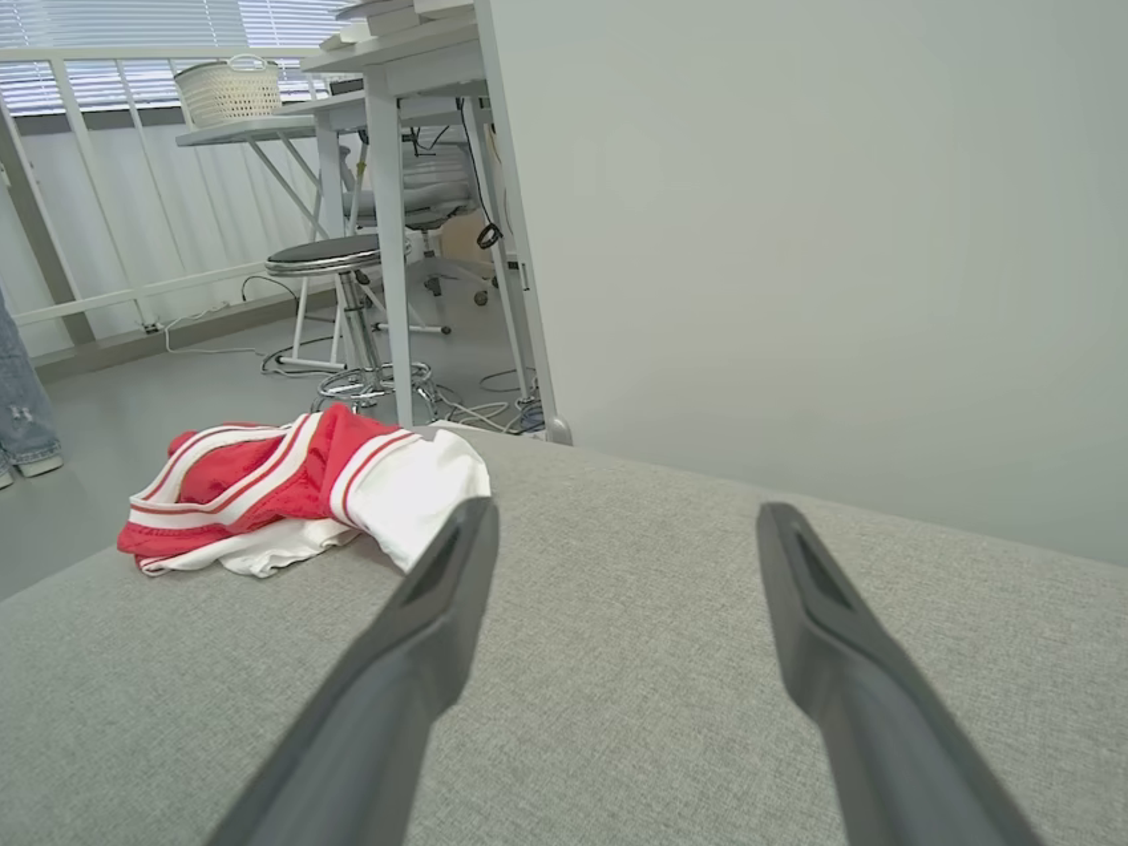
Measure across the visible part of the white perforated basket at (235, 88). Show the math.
Actual size ≈ 26.4 cm
Endpoints: (180, 99), (277, 80)
Apparent size = √((277 − 180)² + (99 − 80)²) = 99 px
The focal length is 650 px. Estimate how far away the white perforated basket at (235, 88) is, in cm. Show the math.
Distance from the camera = focal length × actual size / apparent size = 650 × 26.4 / 99 = 173.3 cm
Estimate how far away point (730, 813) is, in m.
0.222
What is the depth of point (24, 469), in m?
1.784
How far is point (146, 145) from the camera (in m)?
2.552
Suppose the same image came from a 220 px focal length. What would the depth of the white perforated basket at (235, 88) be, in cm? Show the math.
Distance from the camera = focal length × actual size / apparent size = 220 × 26.4 / 99 = 58.7 cm
